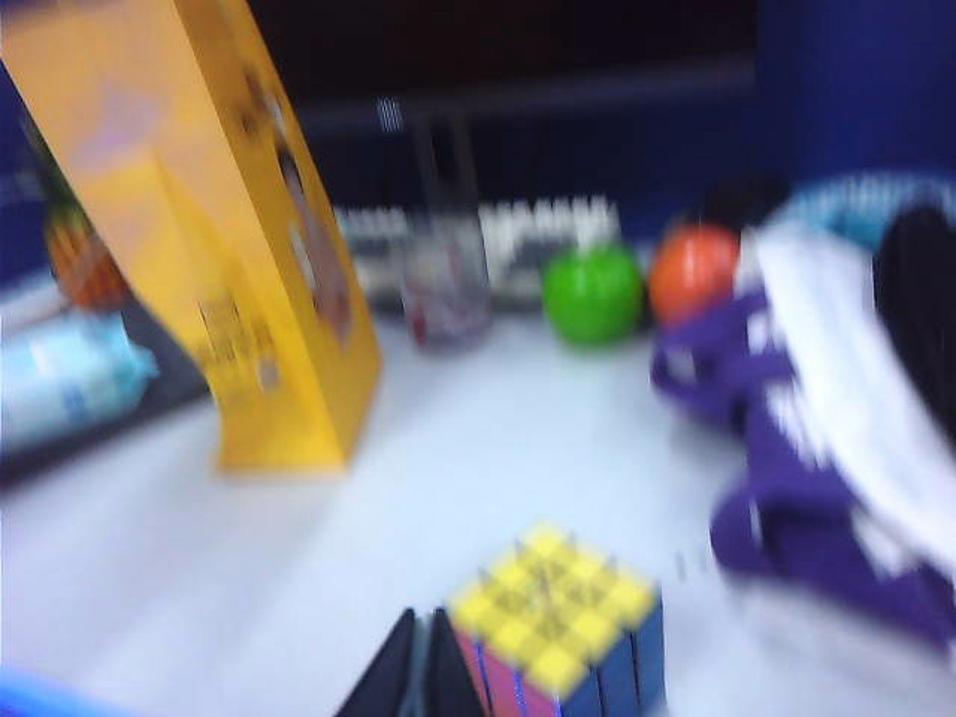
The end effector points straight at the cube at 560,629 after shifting 3.3 centimeters right and 12.1 centimeters down.
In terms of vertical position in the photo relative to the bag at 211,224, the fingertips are further down.
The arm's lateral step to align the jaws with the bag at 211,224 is 14.6 centimeters left.
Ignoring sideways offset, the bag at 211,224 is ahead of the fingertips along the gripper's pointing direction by 28.6 centimeters.
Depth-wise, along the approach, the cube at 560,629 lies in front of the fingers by 8.9 centimeters.
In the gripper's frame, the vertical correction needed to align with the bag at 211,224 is 5.0 centimeters down.
